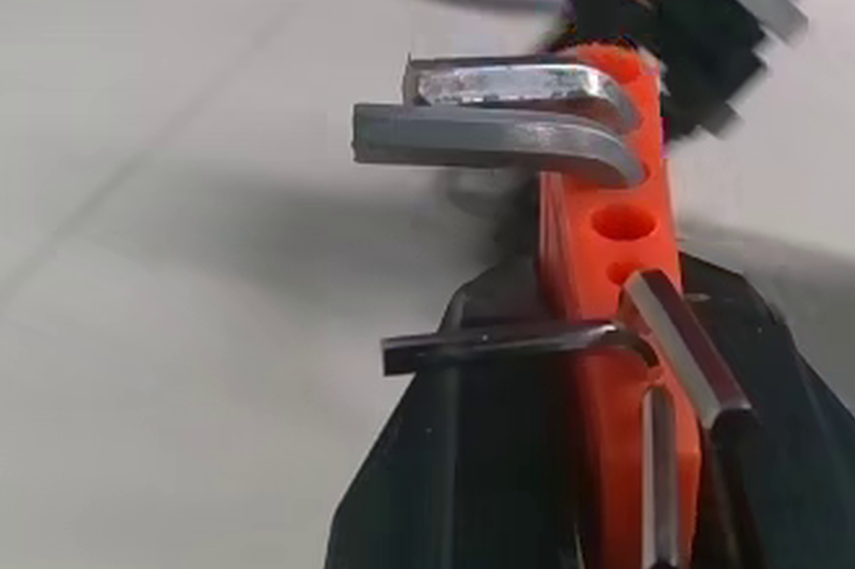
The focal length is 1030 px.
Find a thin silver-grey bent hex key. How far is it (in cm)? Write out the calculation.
Position in the image: (393, 133)
Edges: (355, 128), (634, 155)
Apparent size = √((634 − 355)² + (155 − 128)²) = 280 px
Real size ≈ 2.3 cm
Distance = focal length × real size ÷ apparent size = 1030 × 2.3 ÷ 280 = 8.5 cm
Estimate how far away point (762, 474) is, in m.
0.064
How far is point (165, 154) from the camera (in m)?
0.364
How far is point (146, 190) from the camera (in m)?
0.346
